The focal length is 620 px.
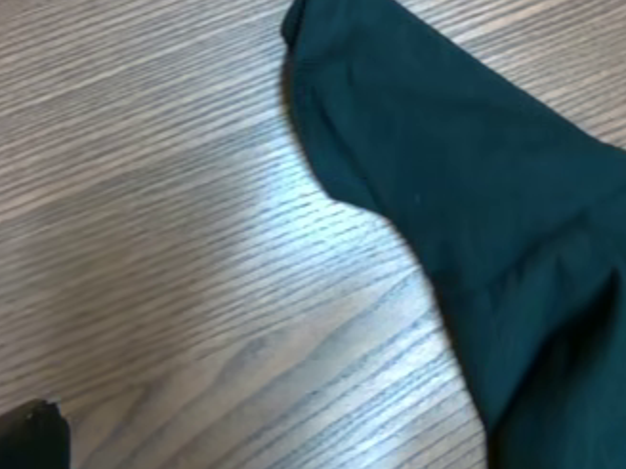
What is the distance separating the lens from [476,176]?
0.930ft

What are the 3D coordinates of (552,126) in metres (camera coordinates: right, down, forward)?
(0.116, -0.052, 0.289)

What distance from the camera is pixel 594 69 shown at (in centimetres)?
29.8

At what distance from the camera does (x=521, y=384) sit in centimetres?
28.3

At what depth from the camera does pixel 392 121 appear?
0.281 m

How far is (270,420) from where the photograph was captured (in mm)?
292

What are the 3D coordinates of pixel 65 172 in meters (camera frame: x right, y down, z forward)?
(-0.108, -0.028, 0.282)

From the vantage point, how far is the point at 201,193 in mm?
286

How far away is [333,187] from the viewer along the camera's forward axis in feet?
0.945

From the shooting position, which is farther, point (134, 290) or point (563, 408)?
point (134, 290)

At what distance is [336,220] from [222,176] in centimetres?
5.6

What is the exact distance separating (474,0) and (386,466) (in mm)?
229

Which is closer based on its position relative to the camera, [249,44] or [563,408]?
[563,408]

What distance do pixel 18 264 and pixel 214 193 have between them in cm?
8.9

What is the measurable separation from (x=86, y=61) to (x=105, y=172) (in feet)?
0.163

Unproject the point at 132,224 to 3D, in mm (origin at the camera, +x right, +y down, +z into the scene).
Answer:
(-80, -5, 285)

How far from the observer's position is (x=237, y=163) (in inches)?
11.30

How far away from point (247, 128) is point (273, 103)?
0.017 m

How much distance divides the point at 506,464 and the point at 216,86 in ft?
0.722

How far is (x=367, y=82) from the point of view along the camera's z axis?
0.281m
